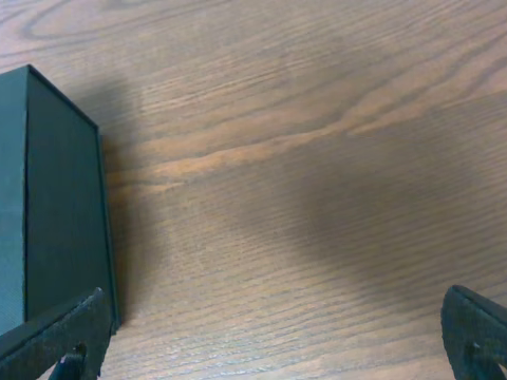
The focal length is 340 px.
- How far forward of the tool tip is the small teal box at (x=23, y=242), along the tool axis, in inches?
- 3.2 inches
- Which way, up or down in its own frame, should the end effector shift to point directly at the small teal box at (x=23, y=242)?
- down
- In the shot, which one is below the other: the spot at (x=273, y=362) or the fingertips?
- the spot at (x=273, y=362)
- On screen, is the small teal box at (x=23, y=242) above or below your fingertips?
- above
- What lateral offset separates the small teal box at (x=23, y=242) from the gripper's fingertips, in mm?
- left: 134 millimeters
